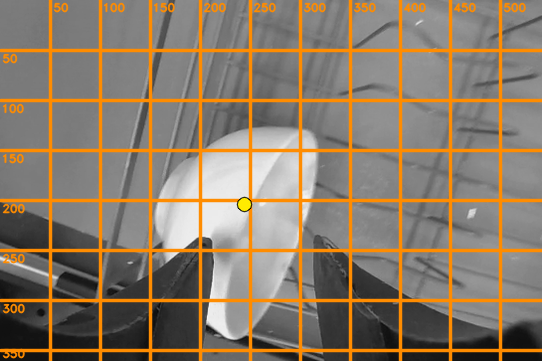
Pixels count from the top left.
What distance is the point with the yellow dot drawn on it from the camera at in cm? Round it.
15 cm
